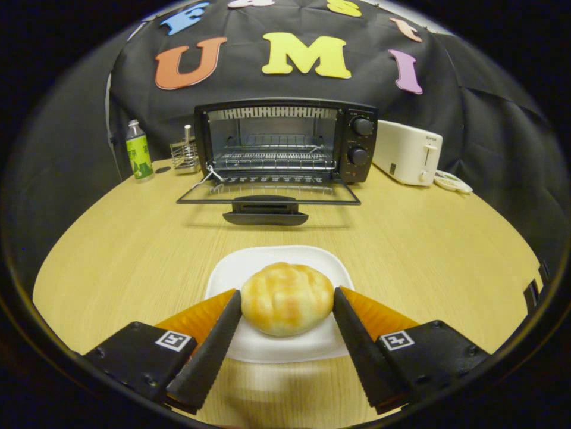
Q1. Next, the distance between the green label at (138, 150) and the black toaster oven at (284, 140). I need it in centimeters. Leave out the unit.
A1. 42.3

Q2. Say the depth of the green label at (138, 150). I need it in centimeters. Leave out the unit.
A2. 36.6

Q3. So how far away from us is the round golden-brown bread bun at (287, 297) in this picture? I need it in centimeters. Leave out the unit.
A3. 11.8

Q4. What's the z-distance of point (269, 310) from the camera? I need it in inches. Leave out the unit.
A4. 4.5

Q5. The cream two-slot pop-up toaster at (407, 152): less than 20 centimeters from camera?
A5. no

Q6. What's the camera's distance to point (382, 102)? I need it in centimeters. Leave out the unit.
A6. 59.1

